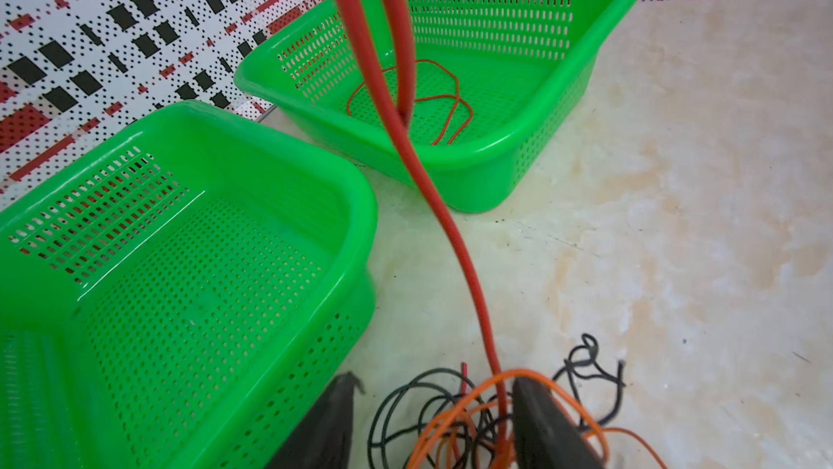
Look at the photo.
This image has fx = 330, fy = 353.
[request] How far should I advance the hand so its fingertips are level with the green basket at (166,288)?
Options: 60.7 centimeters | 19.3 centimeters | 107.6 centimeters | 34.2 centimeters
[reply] 19.3 centimeters
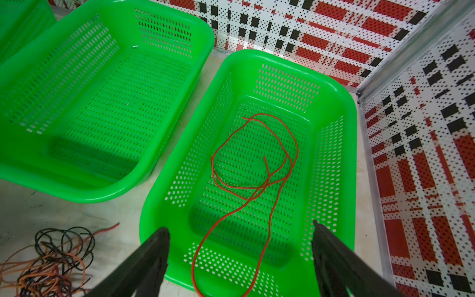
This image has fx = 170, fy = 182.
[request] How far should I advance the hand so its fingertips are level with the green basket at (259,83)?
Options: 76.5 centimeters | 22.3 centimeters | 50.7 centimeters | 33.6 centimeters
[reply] 33.6 centimeters
